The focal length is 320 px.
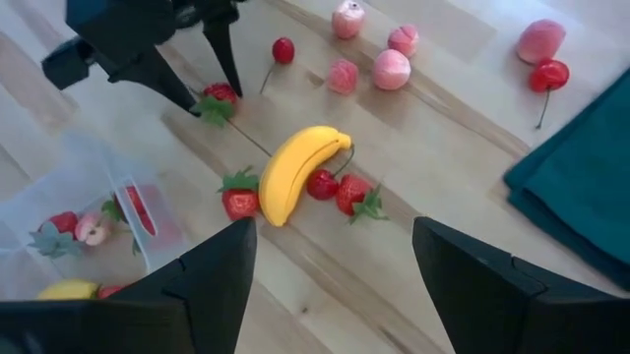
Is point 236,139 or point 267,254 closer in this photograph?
point 267,254

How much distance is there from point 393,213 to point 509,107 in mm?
135

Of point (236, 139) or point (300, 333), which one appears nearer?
point (300, 333)

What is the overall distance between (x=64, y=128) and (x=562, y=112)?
475 mm

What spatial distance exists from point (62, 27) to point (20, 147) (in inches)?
5.71

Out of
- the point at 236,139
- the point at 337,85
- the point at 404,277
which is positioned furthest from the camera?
the point at 236,139

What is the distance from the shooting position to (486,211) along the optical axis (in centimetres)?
25.7

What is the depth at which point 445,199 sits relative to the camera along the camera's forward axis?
26.4 centimetres

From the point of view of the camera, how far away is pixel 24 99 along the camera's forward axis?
350 mm

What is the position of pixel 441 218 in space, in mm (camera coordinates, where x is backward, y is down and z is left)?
(-261, 35, -103)

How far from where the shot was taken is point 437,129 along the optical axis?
27.7 cm

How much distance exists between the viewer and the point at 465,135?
0.272m

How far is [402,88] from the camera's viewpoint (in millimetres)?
289

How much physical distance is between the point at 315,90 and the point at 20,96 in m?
0.330

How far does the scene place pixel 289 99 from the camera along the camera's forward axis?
302 millimetres

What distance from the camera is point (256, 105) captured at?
0.306 m

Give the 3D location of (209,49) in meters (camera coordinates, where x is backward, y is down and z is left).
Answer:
(-0.327, -0.130, 0.108)

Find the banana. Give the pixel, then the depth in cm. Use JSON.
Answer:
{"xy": [296, 171], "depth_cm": 25.6}
